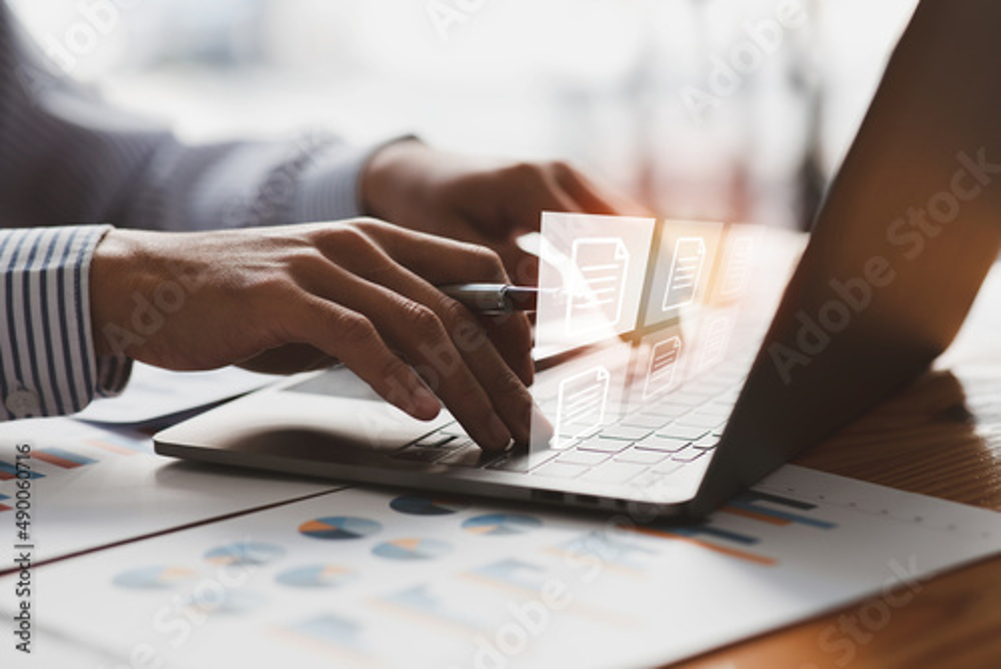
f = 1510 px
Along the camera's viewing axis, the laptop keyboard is 63.4cm out.
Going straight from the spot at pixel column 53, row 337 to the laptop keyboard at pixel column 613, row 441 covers 26.0cm.
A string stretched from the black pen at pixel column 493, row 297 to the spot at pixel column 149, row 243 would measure 16.6cm.
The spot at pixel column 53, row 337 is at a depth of 68.8cm.
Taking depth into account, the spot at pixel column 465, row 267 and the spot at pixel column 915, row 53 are 22.9cm apart.
